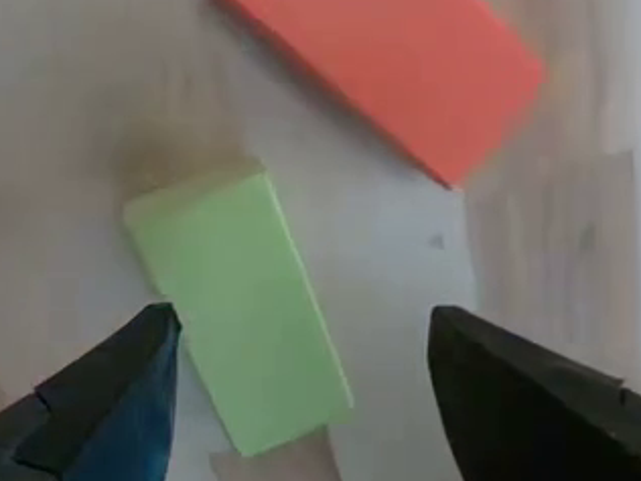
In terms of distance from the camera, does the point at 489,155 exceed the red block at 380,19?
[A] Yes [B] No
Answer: [A] Yes
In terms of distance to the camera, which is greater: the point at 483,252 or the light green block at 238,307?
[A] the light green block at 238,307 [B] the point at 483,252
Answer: [B] the point at 483,252
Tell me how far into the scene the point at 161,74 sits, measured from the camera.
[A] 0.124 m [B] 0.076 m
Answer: [A] 0.124 m
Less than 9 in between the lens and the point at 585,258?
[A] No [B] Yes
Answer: [B] Yes
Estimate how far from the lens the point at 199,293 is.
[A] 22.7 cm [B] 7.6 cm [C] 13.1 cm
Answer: [C] 13.1 cm
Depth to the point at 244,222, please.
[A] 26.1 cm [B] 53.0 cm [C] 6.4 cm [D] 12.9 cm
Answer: [D] 12.9 cm
